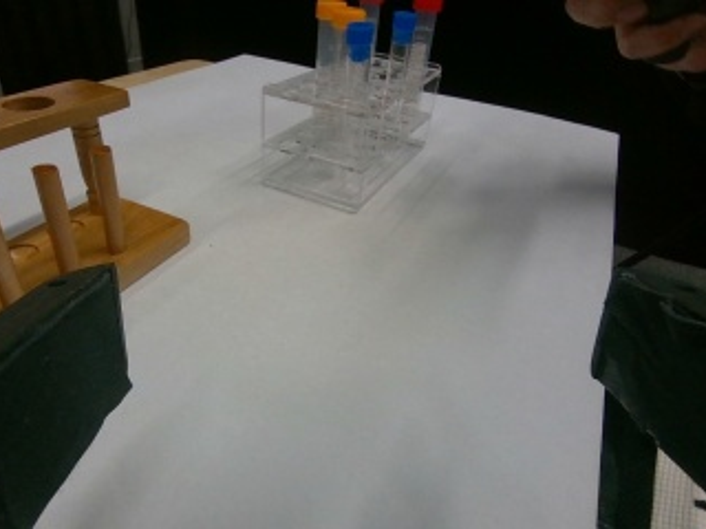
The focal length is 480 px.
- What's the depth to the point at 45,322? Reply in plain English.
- The z-distance from the camera to the point at 45,322 is 64 mm.
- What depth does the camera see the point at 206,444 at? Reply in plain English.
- The point at 206,444 lies at roughly 176 mm from the camera.
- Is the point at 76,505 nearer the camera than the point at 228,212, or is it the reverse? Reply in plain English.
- Between the point at 76,505 and the point at 228,212, the one more in the foreground is the point at 76,505.
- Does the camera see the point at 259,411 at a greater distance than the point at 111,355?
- Yes.
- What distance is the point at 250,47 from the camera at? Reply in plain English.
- The point at 250,47 is at a depth of 1301 mm.
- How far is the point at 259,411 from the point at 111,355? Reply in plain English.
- Straight-line distance, the point at 259,411 to the point at 111,355: 121 mm.
